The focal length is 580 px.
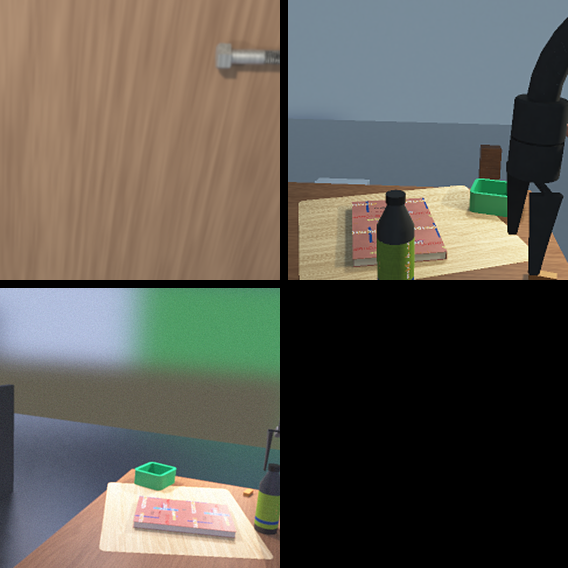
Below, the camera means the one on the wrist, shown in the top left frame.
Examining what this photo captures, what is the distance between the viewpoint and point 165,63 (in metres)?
0.196

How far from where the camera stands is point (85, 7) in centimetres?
18.7

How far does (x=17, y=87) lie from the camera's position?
0.661 ft

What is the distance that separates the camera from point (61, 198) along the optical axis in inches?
8.89

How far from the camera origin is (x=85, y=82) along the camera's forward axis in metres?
0.200

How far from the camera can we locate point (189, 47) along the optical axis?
0.634 ft

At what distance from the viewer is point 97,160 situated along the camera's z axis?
217 mm

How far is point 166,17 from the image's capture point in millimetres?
188
